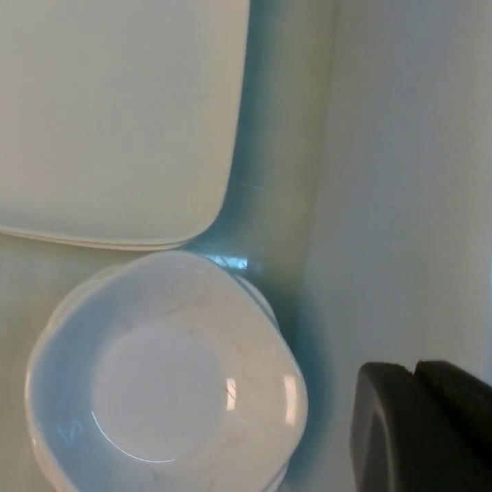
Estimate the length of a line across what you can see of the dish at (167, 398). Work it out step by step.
True size ≈ 13.5 cm
Opposite edges: (28, 371), (298, 371)
Apparent size = 298 - 28 = 270 px
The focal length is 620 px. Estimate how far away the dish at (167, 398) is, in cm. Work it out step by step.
Depth = focal length × true size / apparent size = 620 × 13.5 / 270 = 31.0 cm
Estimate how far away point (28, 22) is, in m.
0.340
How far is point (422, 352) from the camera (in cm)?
28.5
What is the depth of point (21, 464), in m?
0.333
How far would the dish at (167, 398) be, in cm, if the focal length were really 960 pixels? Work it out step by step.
Depth = focal length × true size / apparent size = 960 × 13.5 / 270 = 48.0 cm
